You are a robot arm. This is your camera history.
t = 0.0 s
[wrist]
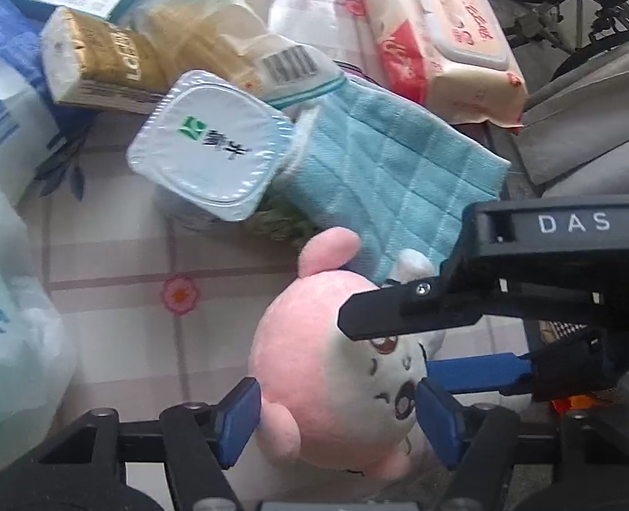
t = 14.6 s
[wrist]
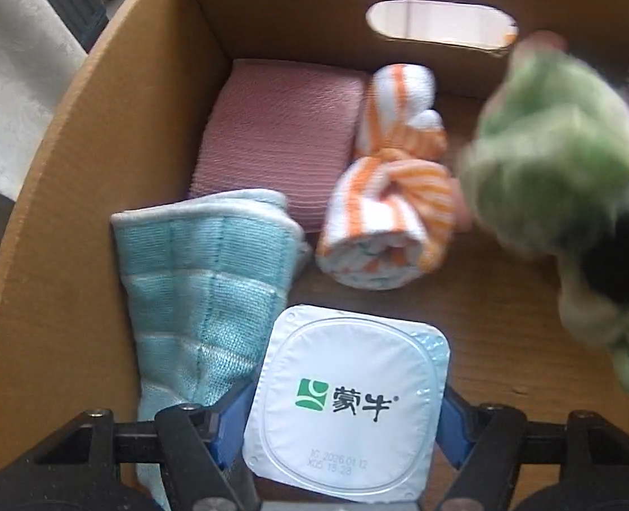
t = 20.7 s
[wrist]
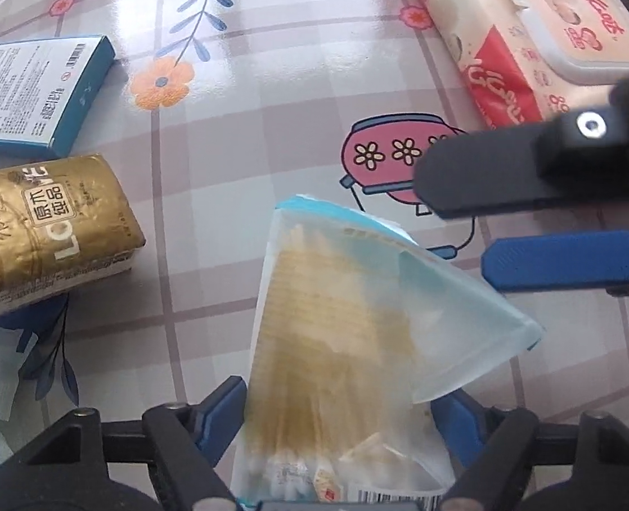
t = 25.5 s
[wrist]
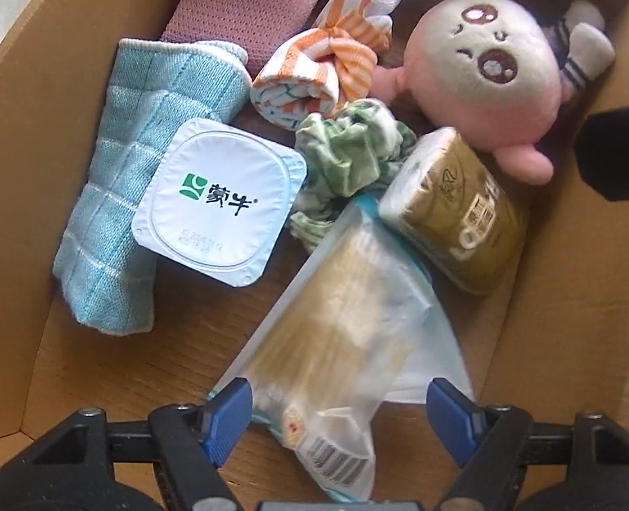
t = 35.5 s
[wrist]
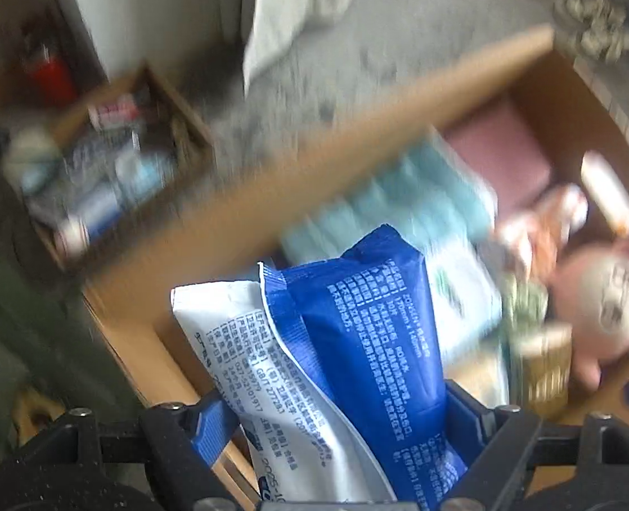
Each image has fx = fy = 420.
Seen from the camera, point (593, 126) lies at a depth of 28 centimetres.
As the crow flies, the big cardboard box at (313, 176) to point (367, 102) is 65 centimetres.
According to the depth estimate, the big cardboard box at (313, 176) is 22 centimetres from the camera.
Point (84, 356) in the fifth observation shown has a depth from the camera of 41 centimetres.
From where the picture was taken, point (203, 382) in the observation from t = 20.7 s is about 16 centimetres away.
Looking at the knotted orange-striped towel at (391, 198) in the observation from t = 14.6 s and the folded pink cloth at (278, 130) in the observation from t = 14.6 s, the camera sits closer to the knotted orange-striped towel.
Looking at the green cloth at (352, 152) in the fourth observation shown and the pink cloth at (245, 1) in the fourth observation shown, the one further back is the pink cloth.
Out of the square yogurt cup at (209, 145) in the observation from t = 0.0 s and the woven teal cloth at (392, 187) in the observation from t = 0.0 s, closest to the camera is the square yogurt cup.
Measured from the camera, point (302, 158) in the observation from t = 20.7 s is 19 centimetres away.
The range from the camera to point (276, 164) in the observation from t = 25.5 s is 17 centimetres.
